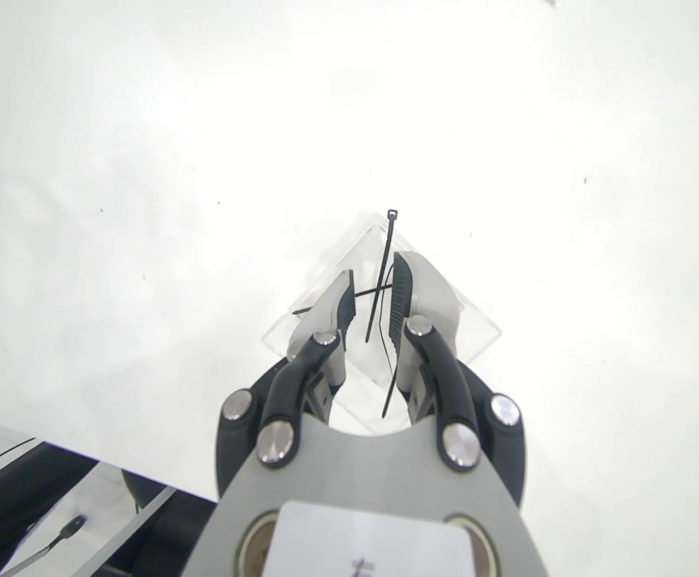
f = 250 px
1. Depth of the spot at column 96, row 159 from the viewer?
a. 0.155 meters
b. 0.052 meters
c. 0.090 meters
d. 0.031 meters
a. 0.155 meters
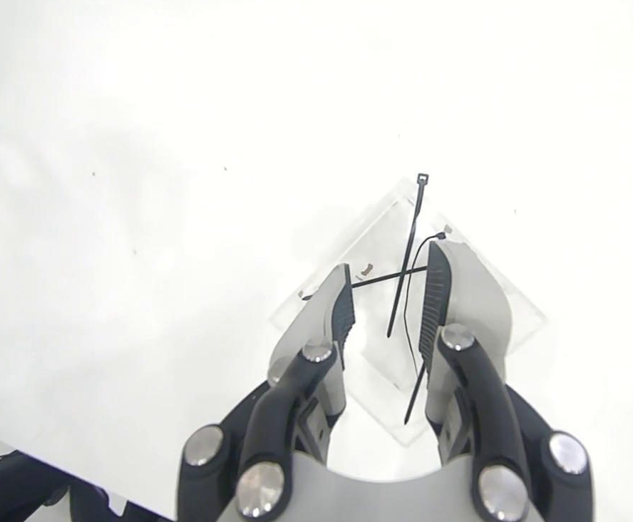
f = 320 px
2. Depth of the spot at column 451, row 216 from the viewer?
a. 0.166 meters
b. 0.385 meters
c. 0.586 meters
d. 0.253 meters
a. 0.166 meters
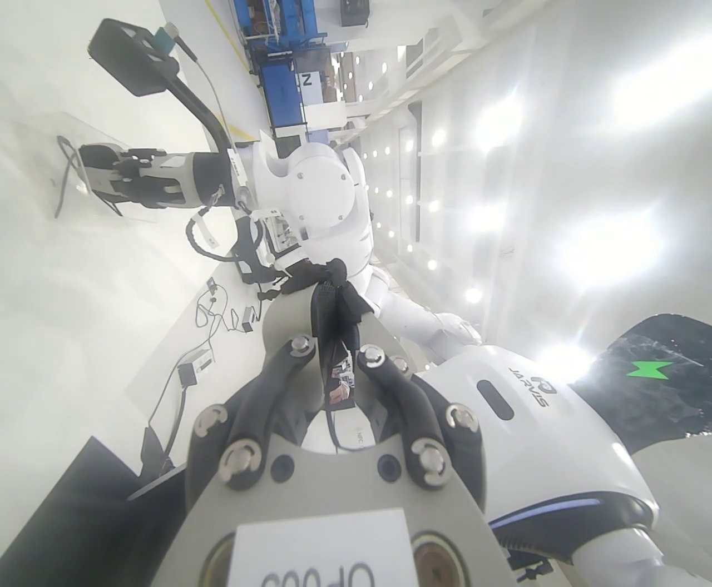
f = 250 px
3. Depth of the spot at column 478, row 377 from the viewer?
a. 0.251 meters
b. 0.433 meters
b. 0.433 meters
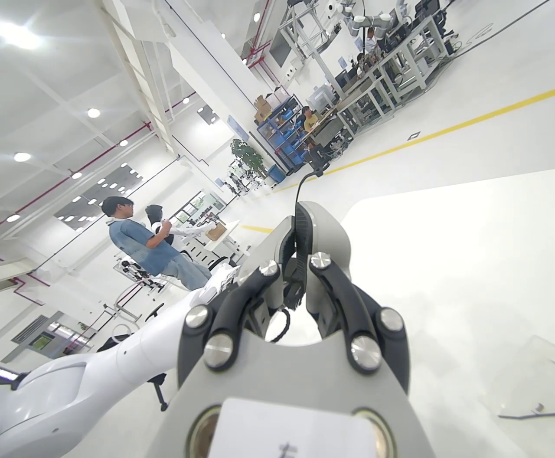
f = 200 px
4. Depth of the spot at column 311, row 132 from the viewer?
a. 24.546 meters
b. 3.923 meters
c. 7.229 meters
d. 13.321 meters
b. 3.923 meters
